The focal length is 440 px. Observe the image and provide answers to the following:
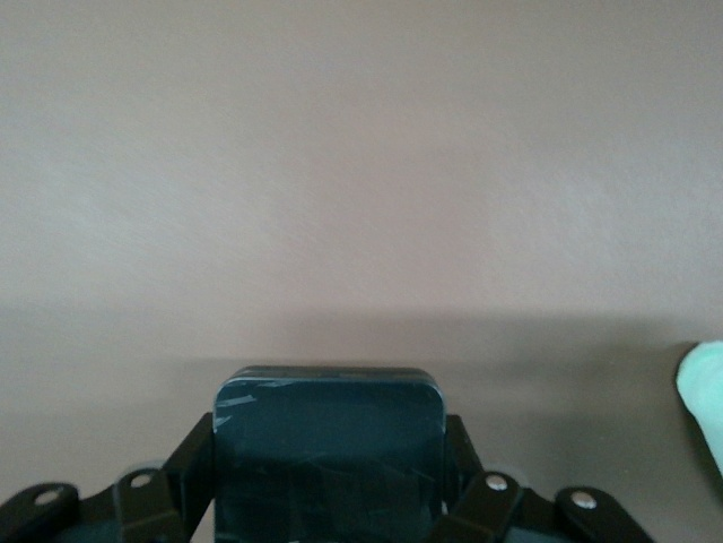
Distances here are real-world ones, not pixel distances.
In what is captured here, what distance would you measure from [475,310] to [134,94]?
18.9 cm

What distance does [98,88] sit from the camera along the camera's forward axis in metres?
0.20

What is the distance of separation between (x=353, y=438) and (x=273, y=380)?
0.115 feet

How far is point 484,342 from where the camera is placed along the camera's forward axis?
0.21 meters

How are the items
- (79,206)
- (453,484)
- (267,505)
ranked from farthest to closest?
(79,206) → (267,505) → (453,484)

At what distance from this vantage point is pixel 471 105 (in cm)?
21.1

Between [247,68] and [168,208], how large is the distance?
0.247ft

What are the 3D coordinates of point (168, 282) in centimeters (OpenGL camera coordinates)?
(-9.1, -0.4, -20.2)

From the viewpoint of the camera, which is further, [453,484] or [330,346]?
[330,346]

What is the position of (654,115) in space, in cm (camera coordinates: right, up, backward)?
(14.5, 7.8, -21.6)

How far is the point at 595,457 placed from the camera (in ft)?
0.70

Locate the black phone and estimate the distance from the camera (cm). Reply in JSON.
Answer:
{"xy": [328, 448], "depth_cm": 15.6}

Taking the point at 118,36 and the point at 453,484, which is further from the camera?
the point at 118,36

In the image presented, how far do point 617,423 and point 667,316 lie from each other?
5.9 centimetres

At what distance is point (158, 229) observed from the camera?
0.20m

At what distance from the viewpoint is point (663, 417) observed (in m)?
0.22

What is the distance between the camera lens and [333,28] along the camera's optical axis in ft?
0.68

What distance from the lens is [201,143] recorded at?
20.3 cm
